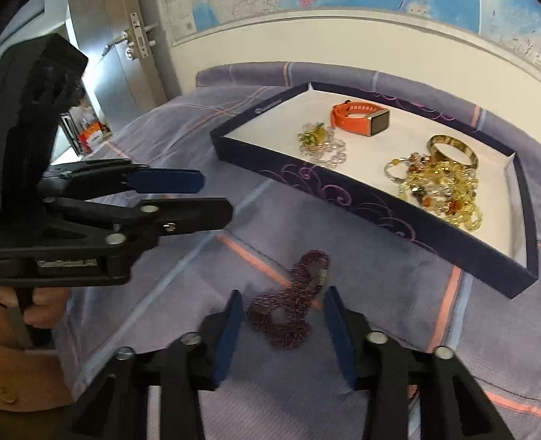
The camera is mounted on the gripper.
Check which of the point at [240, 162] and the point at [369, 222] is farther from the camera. the point at [240, 162]
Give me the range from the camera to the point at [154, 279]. 149 millimeters
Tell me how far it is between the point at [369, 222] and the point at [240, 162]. 128 millimeters
